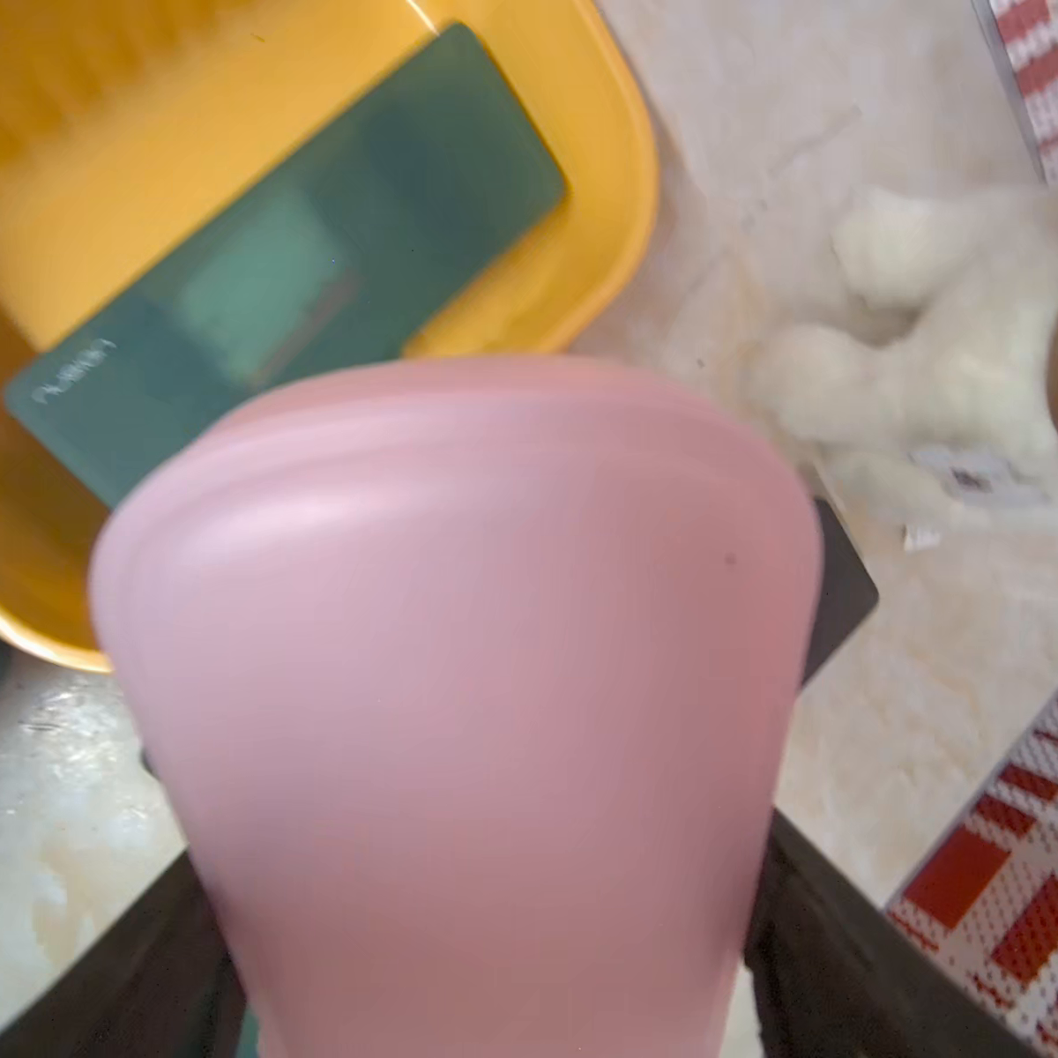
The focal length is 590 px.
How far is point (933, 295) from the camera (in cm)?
28.3
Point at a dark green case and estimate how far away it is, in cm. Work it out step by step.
Position in the image: (339, 255)
Edge pixels: (73, 473), (523, 110)
Span in pixels = √((523 − 73)² + (473 − 110)²) = 578 px
Actual span ≈ 19.8 cm
Distance from the camera = focal length × actual span ÷ span in pixels = 590 × 19.8 ÷ 578 = 20.2 cm
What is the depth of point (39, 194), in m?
0.203
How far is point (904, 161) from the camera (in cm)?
31.9
